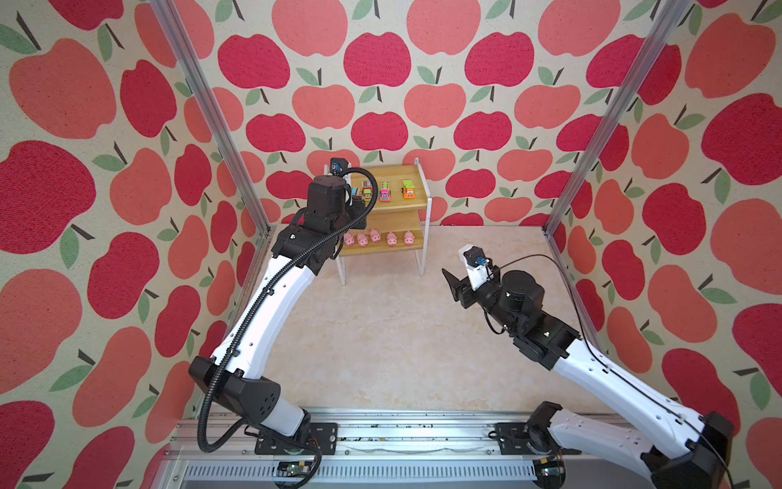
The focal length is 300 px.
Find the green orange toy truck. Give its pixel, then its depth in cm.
(408, 190), 83.4 cm
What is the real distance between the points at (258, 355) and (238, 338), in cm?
3.8
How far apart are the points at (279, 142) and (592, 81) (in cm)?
96.0
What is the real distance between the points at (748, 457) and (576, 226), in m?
0.721
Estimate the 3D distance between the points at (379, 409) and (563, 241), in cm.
92.8
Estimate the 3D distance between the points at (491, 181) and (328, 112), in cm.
62.4
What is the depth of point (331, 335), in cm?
94.0
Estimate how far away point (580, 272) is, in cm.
107.7
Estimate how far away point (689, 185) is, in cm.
68.9
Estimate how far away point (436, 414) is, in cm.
81.7
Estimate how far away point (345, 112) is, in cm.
92.4
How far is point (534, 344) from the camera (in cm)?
52.1
